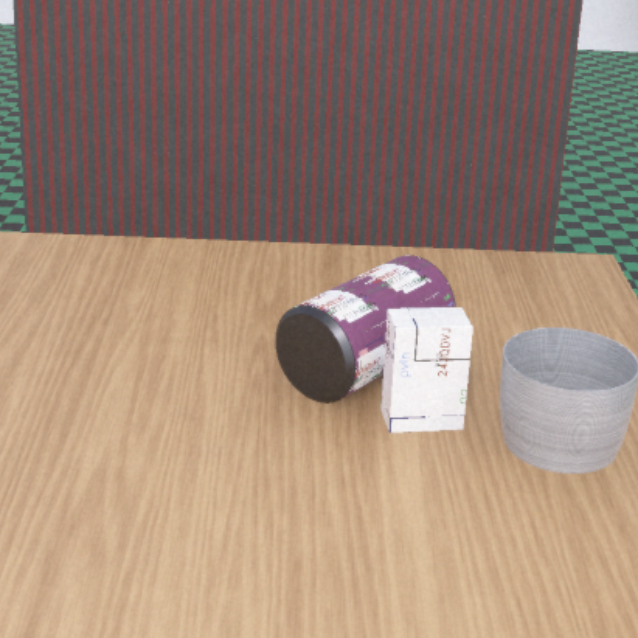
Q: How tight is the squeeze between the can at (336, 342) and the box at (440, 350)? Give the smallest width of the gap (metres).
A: 0.008 m
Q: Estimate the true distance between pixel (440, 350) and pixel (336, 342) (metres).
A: 0.066 m
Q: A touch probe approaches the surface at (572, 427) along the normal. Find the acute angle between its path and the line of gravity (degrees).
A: 86 deg
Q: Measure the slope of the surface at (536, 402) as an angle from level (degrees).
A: 89 deg
